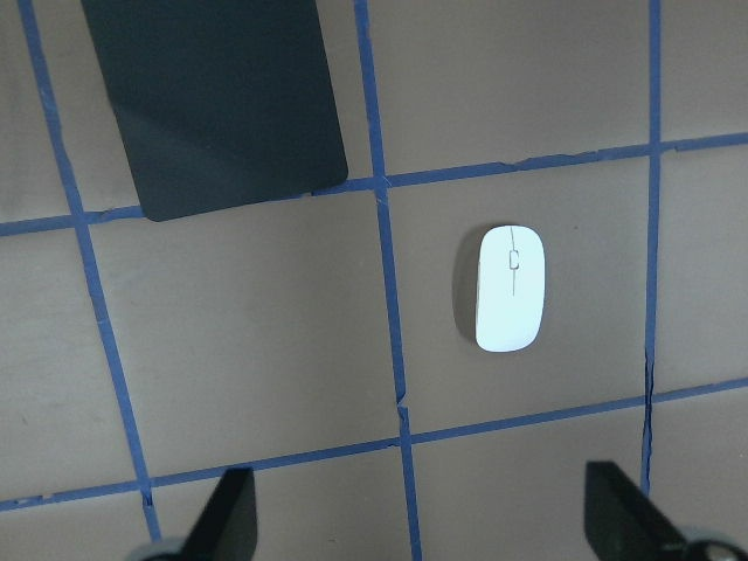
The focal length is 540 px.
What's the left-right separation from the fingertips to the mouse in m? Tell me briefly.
About 0.10 metres to the right, I think.
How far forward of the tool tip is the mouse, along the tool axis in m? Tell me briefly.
The mouse: 0.31 metres.
